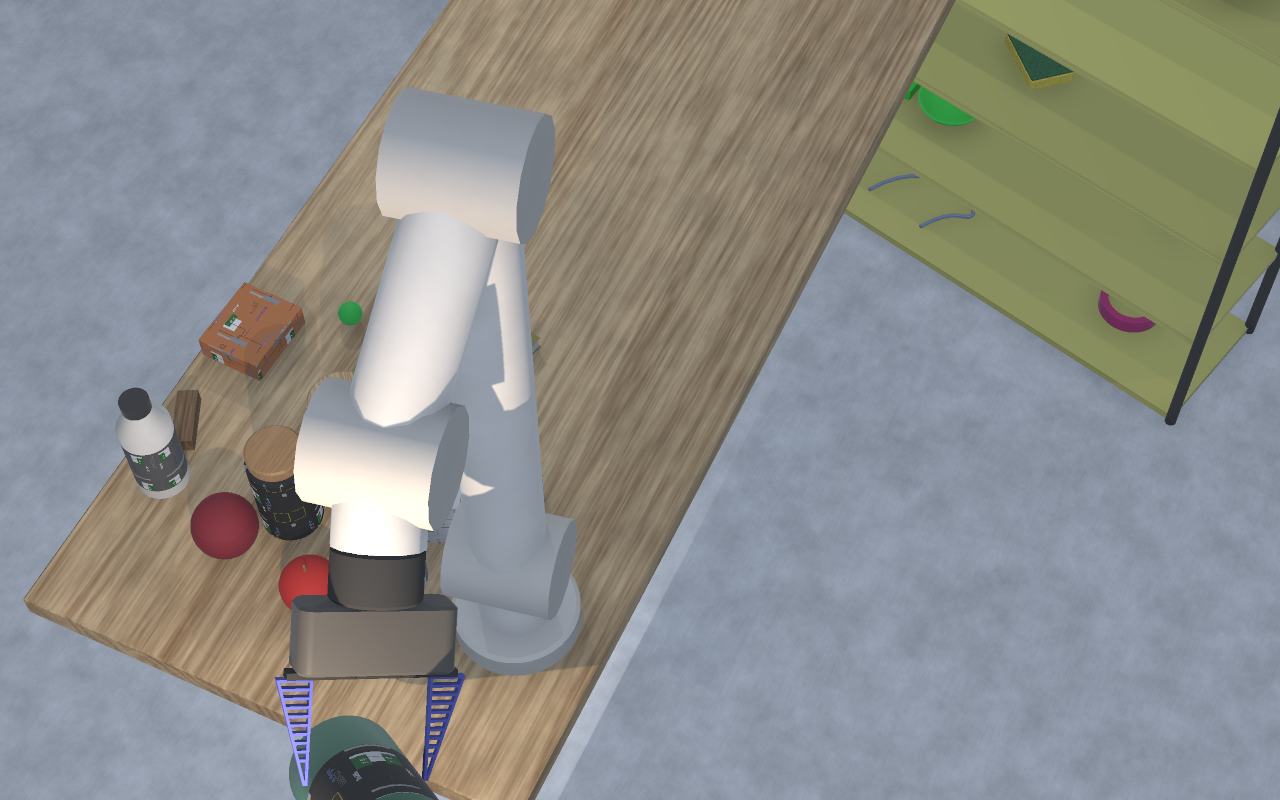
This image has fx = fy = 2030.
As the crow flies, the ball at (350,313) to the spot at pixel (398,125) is 2.5 feet.
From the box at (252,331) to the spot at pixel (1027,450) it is 4.4 feet.
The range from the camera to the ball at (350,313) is 7.1 feet.
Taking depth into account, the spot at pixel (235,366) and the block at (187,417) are 0.3 feet apart.
